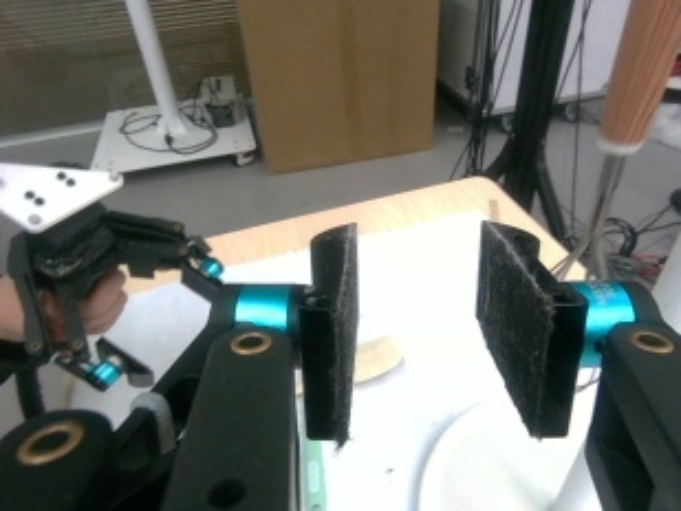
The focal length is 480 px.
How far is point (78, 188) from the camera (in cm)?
29.0
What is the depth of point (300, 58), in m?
1.768
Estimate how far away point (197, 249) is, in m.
0.354
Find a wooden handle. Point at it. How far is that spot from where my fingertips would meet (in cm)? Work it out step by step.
Where the fingertips would meet: at (408, 281), depth ≈ 11.2 cm
Wooden handle: at (653, 60), depth ≈ 15.8 cm
Ahead = object depth - fingertip depth = 15.8 - 11.2 = 4.6 cm
Right of the fingertips ≈ 8.5 cm
Down from the fingertips ≈ -7.0 cm
Straight-line distance = √(ahead² + right² + down²) = √(4.6² + 8.5² + (-7.0)²) = 11.9 cm
